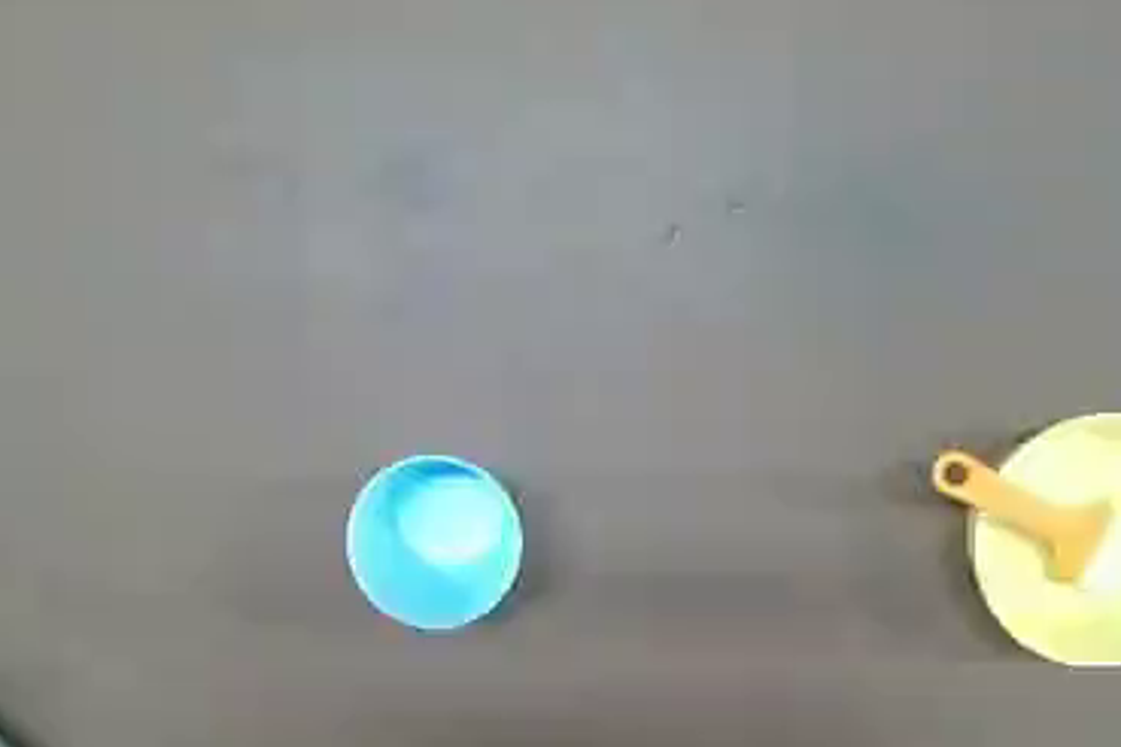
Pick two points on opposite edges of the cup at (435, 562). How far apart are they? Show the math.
Physical size ≈ 8.3 cm
Endpoints: (435, 457), (435, 630)
Size in pixels = 630 - 457 = 173 px
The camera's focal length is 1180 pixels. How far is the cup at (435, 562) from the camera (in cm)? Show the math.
Distance from the camera = focal length · physical size / size in pixels = 1180 · 8.3 / 173 = 56.6 cm
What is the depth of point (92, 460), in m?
0.596
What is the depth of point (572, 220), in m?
0.569
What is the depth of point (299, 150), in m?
0.569
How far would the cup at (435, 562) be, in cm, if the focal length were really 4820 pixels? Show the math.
Distance from the camera = focal length · physical size / size in pixels = 4820 · 8.3 / 173 = 231.2 cm
